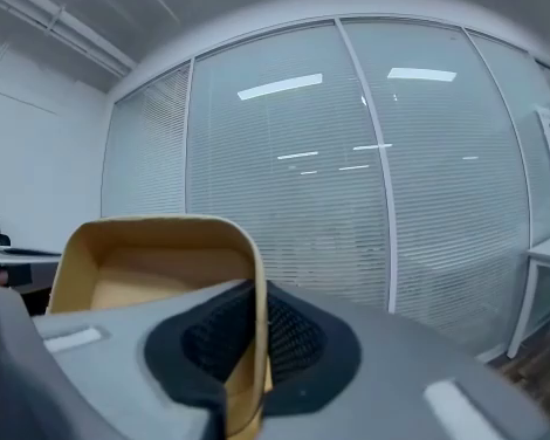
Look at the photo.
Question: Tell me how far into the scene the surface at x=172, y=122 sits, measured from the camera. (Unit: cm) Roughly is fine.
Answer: Depth: 101 cm.

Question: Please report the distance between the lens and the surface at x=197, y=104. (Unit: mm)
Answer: Looks like 967 mm.

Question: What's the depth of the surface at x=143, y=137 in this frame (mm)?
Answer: The surface at x=143, y=137 sits about 1082 mm away.

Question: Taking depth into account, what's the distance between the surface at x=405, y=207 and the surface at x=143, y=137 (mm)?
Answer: They're about 1792 mm apart.

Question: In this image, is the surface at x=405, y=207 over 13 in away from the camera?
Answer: Yes.

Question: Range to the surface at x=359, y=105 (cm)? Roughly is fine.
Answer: Roughly 76 cm.

